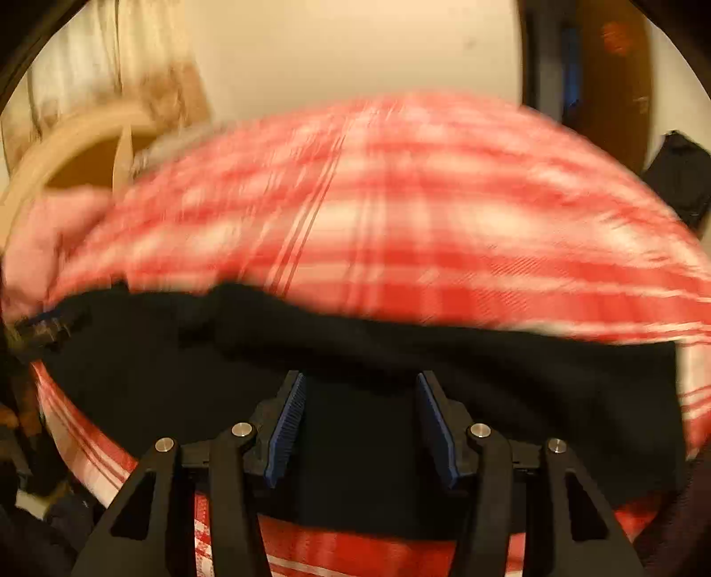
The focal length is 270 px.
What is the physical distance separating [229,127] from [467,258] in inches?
63.04

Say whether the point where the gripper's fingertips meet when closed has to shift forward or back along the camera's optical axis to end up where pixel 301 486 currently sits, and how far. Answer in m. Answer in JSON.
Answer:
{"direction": "back", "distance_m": 0.026}

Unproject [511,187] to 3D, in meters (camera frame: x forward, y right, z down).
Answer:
(0.272, 0.187, -0.144)

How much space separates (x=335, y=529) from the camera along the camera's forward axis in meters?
0.091

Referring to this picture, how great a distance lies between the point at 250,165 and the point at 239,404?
0.513m

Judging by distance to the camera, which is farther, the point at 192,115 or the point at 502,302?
the point at 192,115

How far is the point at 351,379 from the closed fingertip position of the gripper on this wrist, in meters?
0.008

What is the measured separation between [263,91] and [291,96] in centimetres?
21.5

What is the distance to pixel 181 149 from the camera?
0.929 metres

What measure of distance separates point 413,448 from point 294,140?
26.53 inches

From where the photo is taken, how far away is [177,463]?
58mm

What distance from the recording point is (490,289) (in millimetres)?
174

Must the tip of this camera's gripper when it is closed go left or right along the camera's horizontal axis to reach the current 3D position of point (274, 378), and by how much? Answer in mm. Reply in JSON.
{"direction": "left", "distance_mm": 47}

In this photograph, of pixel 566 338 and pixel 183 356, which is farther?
pixel 183 356

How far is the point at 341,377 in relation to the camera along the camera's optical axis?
0.137 m

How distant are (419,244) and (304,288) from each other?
9.7cm

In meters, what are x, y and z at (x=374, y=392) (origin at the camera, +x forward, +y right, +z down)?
(0.131, 0.008, 0.043)

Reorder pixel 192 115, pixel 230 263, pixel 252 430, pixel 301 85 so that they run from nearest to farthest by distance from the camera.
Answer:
pixel 252 430 → pixel 230 263 → pixel 192 115 → pixel 301 85

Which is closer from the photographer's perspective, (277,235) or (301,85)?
(277,235)

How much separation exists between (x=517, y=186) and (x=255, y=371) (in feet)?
1.121

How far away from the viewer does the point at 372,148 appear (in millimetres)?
404

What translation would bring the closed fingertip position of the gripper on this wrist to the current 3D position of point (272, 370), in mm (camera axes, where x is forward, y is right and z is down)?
(18, -50, 0)

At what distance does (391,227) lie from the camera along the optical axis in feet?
0.766

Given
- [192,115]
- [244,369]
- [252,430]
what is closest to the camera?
[252,430]

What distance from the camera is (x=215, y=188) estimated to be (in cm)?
42.0

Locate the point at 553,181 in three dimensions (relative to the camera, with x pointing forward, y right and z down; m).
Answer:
(0.282, 0.275, -0.176)

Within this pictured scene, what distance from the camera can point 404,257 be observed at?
206 mm
